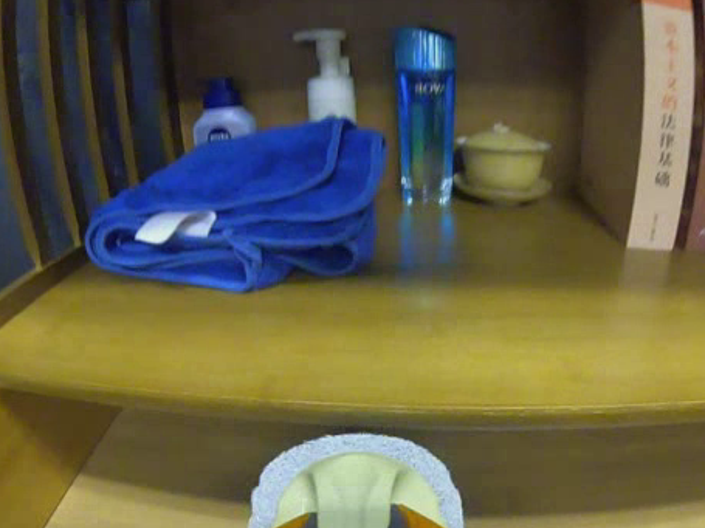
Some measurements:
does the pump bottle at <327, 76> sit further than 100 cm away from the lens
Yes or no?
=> no
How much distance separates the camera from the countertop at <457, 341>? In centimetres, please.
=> Roughly 23.3 cm from the viewpoint.
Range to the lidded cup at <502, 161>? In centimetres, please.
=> 41.9 cm or so.
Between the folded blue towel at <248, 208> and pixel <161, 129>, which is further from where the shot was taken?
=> Pixel <161, 129>, I'd say.
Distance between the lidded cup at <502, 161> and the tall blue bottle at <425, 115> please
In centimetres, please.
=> Estimated: 8.5 cm.
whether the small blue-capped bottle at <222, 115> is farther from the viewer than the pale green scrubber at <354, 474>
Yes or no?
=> yes
